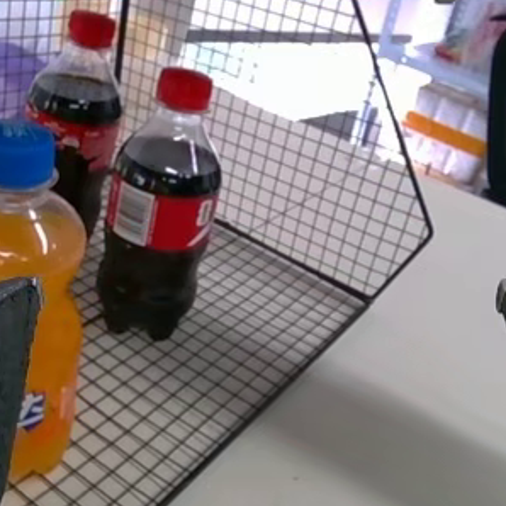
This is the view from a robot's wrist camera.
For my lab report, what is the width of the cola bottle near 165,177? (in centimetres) 5.5 centimetres
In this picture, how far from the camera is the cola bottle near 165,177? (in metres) 0.341 metres
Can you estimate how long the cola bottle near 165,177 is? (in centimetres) 14.3 centimetres
